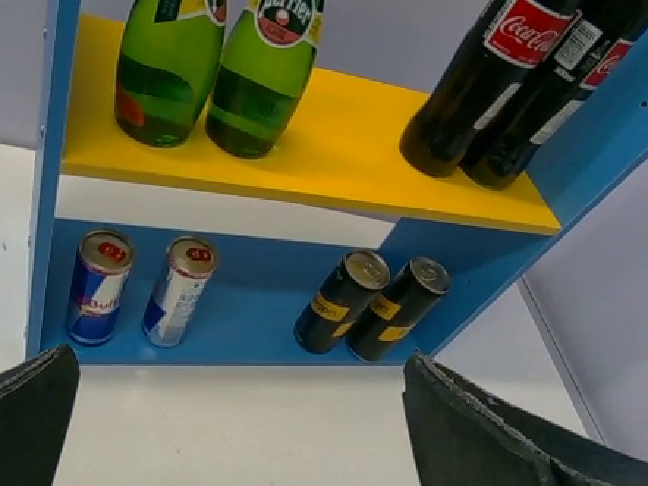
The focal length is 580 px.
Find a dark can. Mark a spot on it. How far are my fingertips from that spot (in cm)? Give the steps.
Where the fingertips would meet: at (238, 365), depth ~ 14.9 cm
Dark can: at (362, 272), depth ~ 61.3 cm
Forward = object depth - fingertip depth = 61.3 - 14.9 = 46.4 cm
Right of the fingertips ~ 11.4 cm
Down from the fingertips ~ -4.4 cm
Straight-line distance = sqrt(forward**2 + right**2 + down**2) = sqrt(46.4**2 + 11.4**2 + (-4.4)**2) = 48.0 cm
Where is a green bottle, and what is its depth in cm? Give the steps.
Location: (173, 33)
Edge pixels: (125, 31), (220, 50)
Size in pixels = sqrt((220 - 125)**2 + (50 - 31)**2) = 97 px
Actual size ~ 6.3 cm
Distance = focal length * actual size / size in pixels = 580 * 6.3 / 97 = 37.7 cm
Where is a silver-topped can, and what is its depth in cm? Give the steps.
Location: (191, 267)
Edge pixels: (157, 281), (197, 300)
Size in pixels = sqrt((197 - 157)**2 + (300 - 281)**2) = 44 px
Actual size ~ 4.4 cm
Distance = focal length * actual size / size in pixels = 580 * 4.4 / 44 = 58.0 cm
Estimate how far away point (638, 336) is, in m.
0.843
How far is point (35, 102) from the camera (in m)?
0.720
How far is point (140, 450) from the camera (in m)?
0.575
